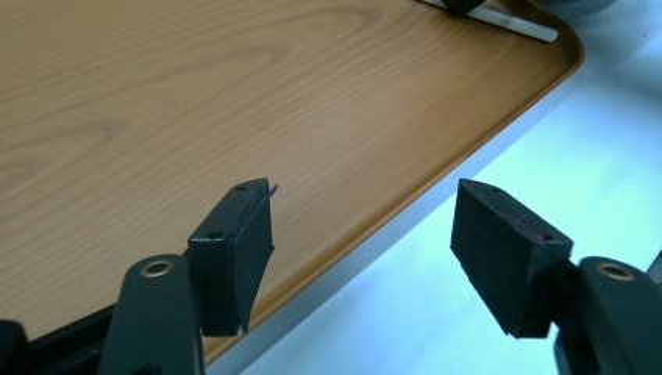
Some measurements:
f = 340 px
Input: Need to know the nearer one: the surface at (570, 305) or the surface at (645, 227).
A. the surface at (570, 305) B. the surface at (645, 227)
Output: A
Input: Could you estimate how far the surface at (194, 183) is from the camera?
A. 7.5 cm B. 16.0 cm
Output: B
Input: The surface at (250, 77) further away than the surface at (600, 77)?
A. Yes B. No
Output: B
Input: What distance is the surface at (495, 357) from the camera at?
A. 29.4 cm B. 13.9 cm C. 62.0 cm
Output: B
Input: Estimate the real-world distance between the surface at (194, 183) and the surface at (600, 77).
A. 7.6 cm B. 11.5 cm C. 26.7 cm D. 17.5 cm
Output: C
